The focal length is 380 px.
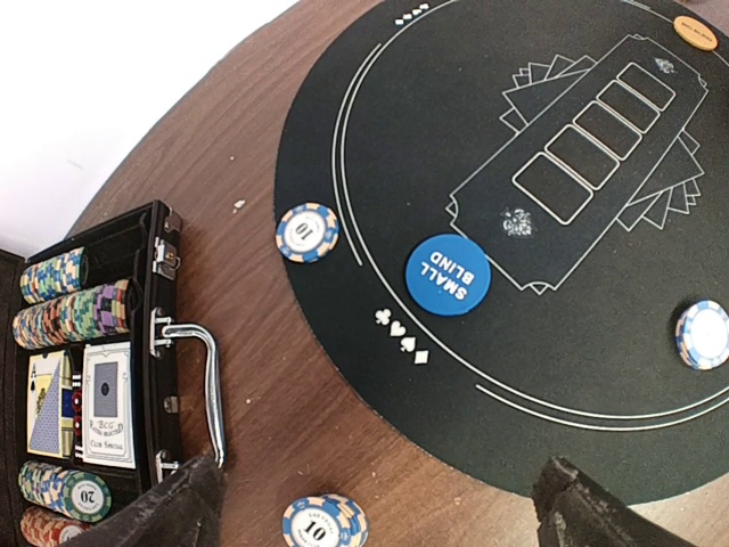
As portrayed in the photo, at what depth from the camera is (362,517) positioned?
189mm

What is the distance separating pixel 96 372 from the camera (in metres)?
0.230

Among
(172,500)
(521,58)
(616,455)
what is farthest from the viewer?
(521,58)

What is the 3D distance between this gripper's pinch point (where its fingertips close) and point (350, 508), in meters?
0.118

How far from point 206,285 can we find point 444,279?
166 millimetres

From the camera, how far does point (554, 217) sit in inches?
8.46

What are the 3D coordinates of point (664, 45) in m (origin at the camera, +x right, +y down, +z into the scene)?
(0.263, -0.217, 0.232)

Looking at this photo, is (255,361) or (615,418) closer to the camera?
(615,418)

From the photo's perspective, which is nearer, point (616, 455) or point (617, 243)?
point (616, 455)

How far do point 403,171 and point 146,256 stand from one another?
0.189 m

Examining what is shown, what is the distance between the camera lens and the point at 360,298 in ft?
0.747

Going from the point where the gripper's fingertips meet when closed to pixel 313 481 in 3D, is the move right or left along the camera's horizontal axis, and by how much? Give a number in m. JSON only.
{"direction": "left", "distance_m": 0.037}

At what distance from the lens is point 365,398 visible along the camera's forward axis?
0.694 feet

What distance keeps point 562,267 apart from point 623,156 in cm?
9.8

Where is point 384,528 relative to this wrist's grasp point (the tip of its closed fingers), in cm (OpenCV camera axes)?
(0.5, 8.6, 9.6)

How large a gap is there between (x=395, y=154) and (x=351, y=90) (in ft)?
0.252

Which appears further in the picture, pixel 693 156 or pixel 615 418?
pixel 693 156

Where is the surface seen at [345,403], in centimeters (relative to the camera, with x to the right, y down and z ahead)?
(-1.7, 6.9, 21.5)

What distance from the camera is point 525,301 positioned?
206 mm

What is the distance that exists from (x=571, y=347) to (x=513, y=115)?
160 mm

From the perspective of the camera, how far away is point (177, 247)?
10.62 inches

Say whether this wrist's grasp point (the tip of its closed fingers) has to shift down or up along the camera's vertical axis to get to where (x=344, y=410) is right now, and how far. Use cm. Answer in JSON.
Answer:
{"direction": "down", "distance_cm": 2.0}

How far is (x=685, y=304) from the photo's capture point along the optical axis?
0.182 metres

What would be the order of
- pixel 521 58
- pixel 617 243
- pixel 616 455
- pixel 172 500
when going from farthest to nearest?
pixel 521 58 > pixel 617 243 > pixel 616 455 > pixel 172 500

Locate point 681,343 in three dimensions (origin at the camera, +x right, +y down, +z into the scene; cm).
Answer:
(17.7, 3.4, 17.1)

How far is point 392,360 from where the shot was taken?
0.214m

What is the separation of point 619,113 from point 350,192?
20.8 cm
